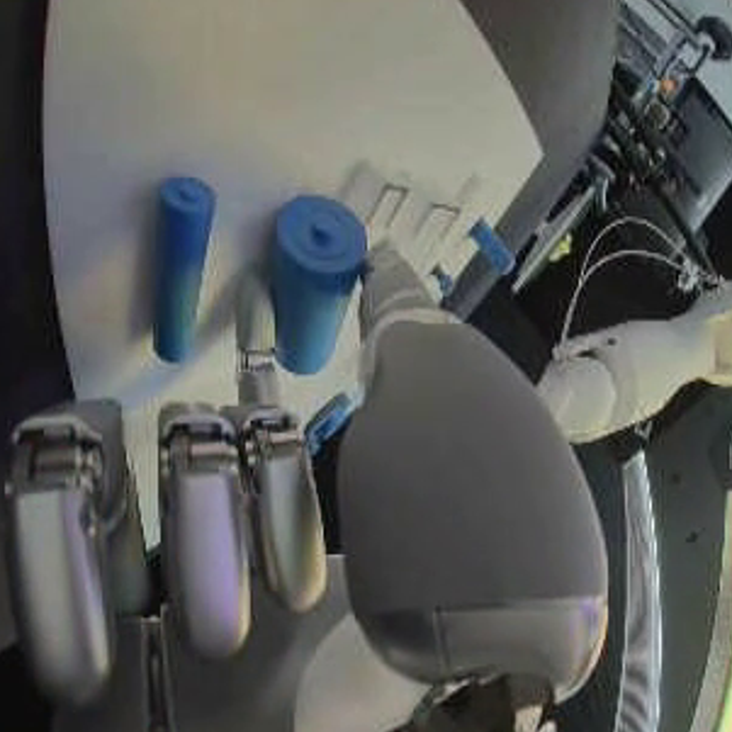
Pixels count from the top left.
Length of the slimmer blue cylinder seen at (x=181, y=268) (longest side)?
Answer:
My estimate is 4.9 cm.
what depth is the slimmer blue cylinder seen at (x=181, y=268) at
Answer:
It's 7.9 cm away.
